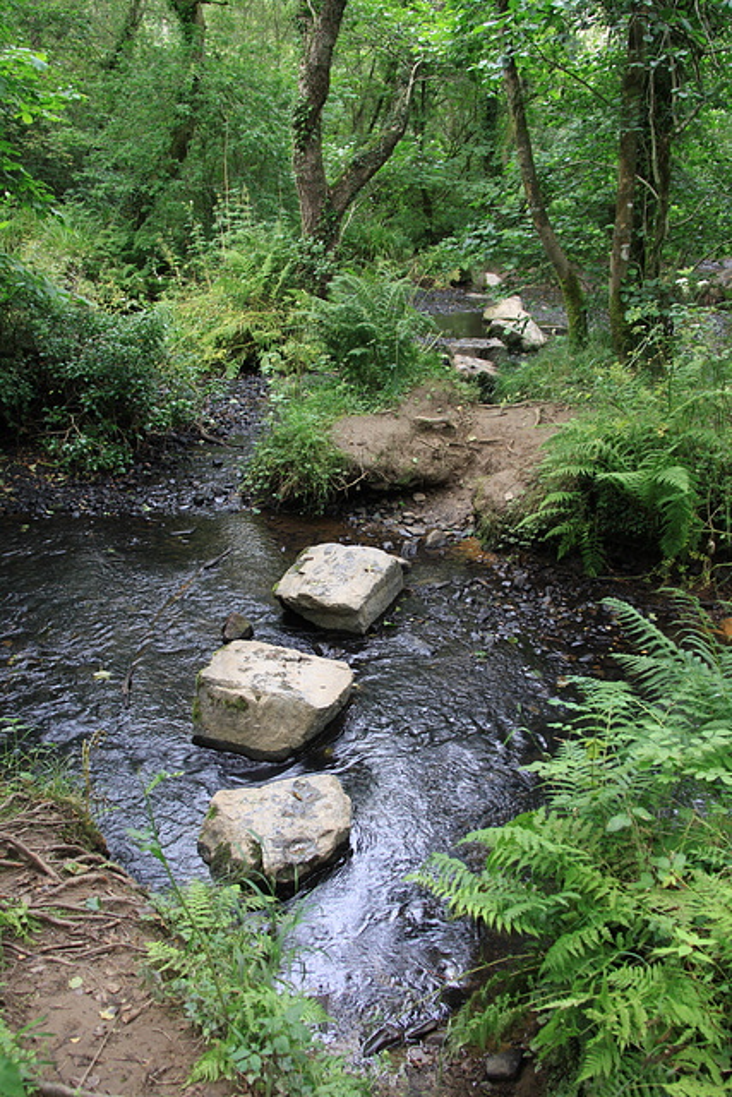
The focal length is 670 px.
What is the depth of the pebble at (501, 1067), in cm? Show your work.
Endpoints: (485, 1064), (521, 1064)
Real size ≈ 12.8 cm
Size in the image = 521 − 485 = 36 px
Depth = focal length × real size ÷ size in the image = 670 × 12.8 ÷ 36 = 238.2 cm
